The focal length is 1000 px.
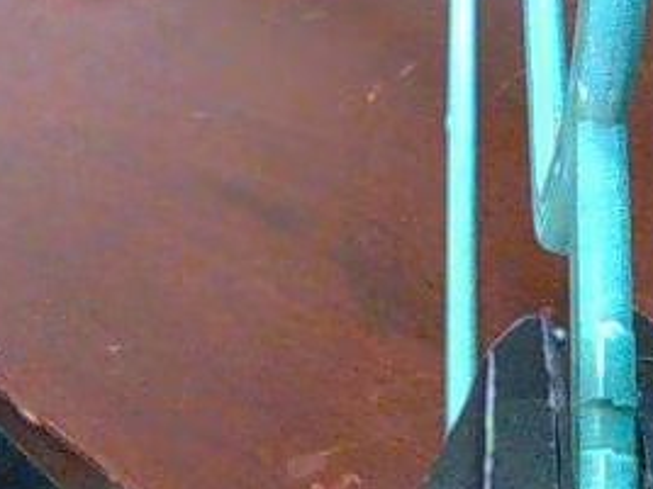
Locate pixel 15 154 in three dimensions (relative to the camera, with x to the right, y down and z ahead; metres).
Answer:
(-0.084, -0.025, 0.290)

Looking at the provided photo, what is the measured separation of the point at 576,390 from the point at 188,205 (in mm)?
180

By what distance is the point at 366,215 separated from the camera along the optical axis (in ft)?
0.766

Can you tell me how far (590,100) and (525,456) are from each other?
3.4 cm

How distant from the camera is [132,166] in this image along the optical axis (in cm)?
27.2

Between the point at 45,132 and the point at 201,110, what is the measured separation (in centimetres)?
4.6

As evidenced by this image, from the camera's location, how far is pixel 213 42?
30.1 centimetres

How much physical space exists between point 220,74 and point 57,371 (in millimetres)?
101

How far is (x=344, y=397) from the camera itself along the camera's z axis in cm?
20.2

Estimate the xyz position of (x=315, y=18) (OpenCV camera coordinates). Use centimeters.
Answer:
(-0.2, -6.7, 29.5)

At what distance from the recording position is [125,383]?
22.2 cm

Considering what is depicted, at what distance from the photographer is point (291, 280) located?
0.227 metres

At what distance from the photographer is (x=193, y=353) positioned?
22.2 centimetres

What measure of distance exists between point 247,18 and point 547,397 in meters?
0.235

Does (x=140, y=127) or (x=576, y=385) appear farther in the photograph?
(x=140, y=127)

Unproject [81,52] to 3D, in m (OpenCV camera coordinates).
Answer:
(-0.073, -0.059, 0.317)

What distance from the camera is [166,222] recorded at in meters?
0.253

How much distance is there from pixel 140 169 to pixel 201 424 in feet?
0.286

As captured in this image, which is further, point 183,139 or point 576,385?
point 183,139

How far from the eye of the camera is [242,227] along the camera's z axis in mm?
244
